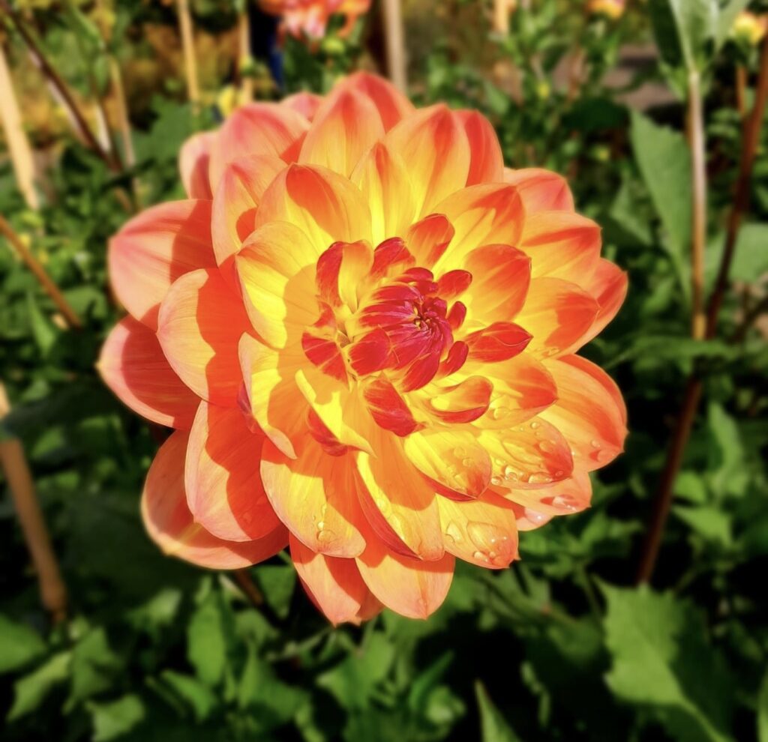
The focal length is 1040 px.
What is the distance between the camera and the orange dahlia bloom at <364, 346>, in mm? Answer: 255 mm, roughly.
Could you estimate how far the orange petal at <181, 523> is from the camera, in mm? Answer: It's about 242 mm away.
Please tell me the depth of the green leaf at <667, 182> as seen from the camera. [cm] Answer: The depth is 37.2 cm.
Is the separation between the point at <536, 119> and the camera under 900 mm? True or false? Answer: True.
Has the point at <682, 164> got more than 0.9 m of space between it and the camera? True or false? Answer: False.
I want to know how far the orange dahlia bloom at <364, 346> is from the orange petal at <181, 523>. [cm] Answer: Around 6.1 cm, point to point.
